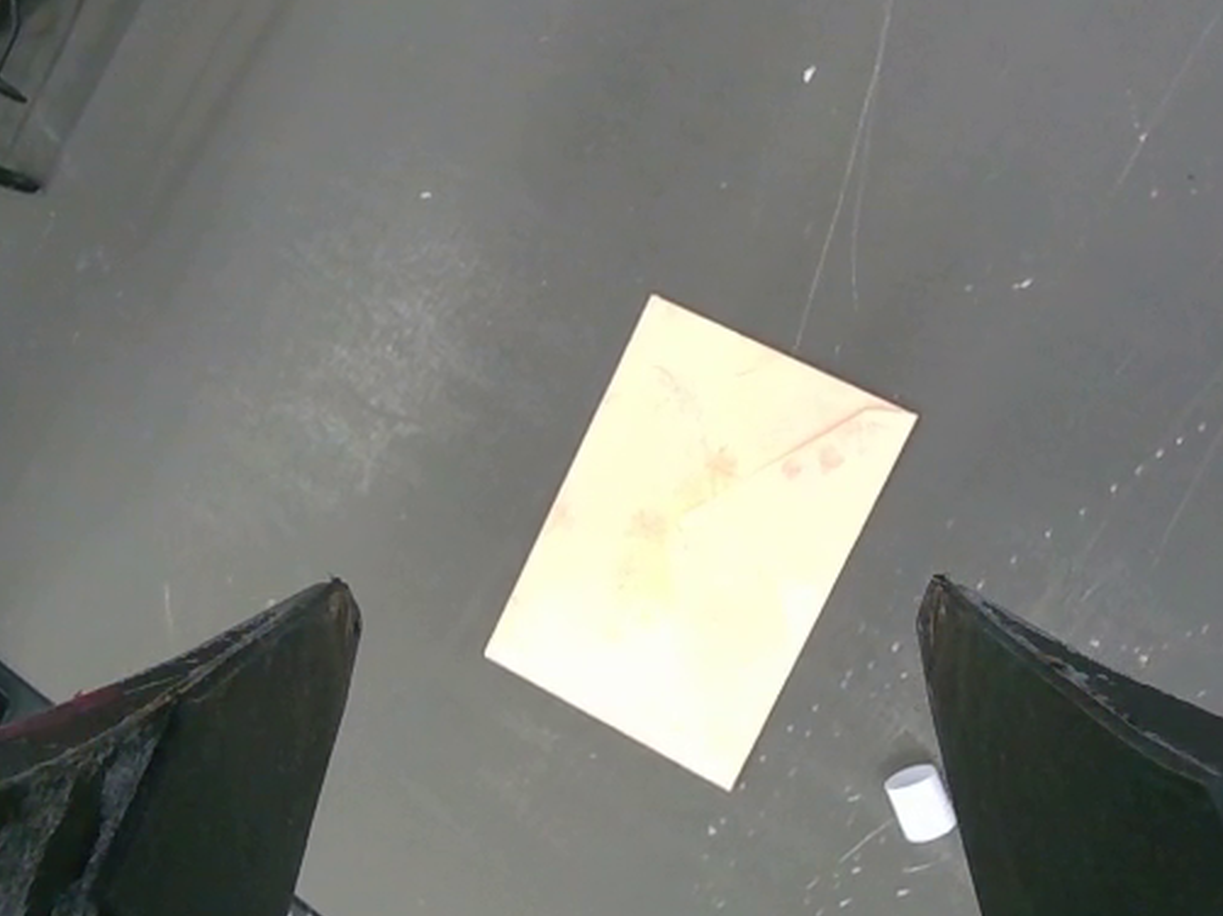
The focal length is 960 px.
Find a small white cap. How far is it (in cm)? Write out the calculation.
Position in the image: (917, 792)
Edges: (907, 768), (934, 838)
Size in pixels = sqrt((934 - 907)^2 + (838 - 768)^2) = 75 px
Actual size ≈ 2.6 cm
Distance = focal length * actual size / size in pixels = 960 * 2.6 / 75 = 33.3 cm
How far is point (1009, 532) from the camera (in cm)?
35.3
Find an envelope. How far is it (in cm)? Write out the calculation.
Position in the image: (727, 473)
Edges: (610, 725), (784, 355)
Size in pixels = sqrt((784 - 610)^2 + (725 - 355)^2) = 409 px
Actual size ≈ 16.2 cm
Distance = focal length * actual size / size in pixels = 960 * 16.2 / 409 = 38.0 cm
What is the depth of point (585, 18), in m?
0.379
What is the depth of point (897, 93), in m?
0.357
